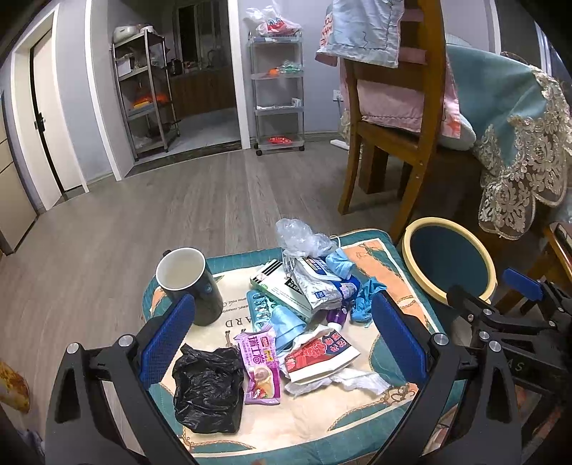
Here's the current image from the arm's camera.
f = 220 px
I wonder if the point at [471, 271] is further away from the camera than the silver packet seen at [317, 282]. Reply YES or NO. YES
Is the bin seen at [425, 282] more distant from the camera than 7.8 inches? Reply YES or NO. YES
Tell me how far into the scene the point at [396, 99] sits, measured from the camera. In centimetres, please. 43.6 centimetres
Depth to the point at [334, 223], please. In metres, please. 0.888 metres
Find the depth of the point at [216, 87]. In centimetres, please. 261.8 centimetres
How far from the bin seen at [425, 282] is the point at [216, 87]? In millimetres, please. 3430 millimetres
